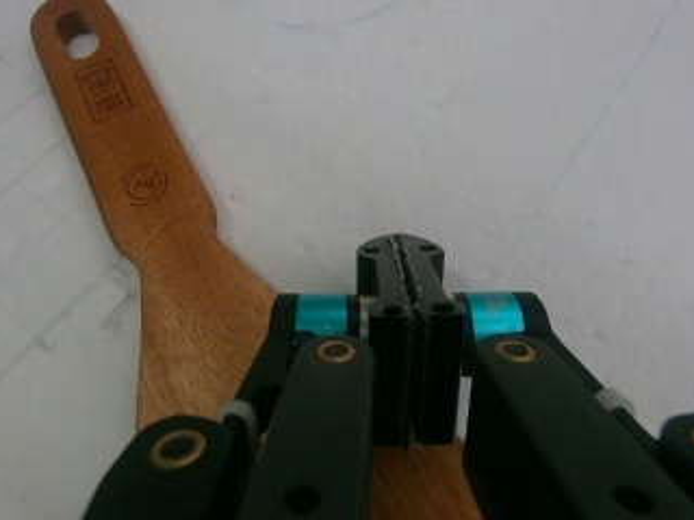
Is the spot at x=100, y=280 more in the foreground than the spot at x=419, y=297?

Nope.

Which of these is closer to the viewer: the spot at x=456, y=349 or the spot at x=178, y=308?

The spot at x=456, y=349.

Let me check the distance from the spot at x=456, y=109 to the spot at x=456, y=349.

7.8cm.

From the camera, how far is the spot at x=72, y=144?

12.3cm.

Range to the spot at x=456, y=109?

12.8cm.

